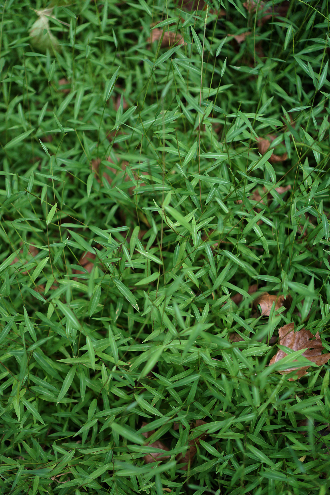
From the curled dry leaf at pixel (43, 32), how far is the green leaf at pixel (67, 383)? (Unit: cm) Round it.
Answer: Approximately 60 centimeters
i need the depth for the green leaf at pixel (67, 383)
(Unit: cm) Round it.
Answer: Approximately 56 centimeters
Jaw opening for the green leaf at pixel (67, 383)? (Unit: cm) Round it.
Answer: Approximately 1 centimeter
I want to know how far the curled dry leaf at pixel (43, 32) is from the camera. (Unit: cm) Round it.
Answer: Approximately 75 centimeters
